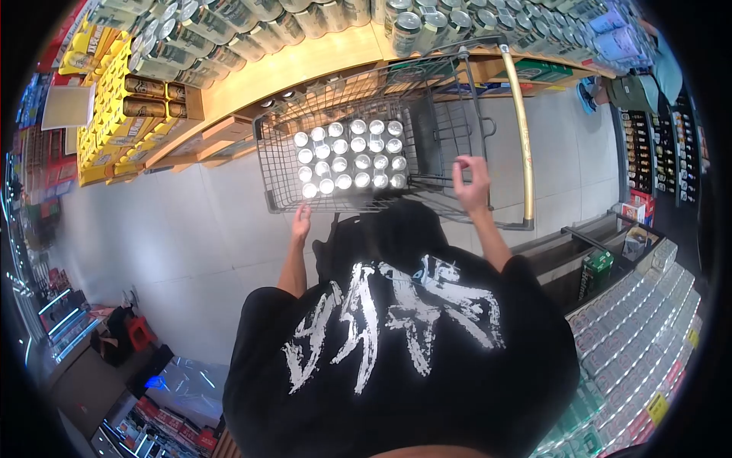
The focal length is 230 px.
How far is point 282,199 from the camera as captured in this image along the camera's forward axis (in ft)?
2.931

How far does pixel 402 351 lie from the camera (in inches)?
8.58

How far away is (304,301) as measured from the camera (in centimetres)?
36.0

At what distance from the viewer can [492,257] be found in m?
0.418

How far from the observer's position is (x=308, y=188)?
0.832 m

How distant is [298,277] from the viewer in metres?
0.517

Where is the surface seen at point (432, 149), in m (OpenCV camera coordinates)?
(0.240, -0.250, 0.695)

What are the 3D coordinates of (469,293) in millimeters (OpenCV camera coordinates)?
(158, 94, 297)

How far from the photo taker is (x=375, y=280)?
0.338 metres

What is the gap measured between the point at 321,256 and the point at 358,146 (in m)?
0.421

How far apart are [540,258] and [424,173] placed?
1.133 metres

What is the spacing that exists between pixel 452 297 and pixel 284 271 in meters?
0.374

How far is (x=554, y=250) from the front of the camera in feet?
3.895

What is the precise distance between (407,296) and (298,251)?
1.204ft

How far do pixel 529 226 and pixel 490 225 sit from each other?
154mm

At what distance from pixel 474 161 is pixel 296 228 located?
1.689 ft

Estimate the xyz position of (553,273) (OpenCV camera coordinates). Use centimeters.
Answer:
(113.2, 26.8, 98.1)

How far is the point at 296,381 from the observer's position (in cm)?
22.3
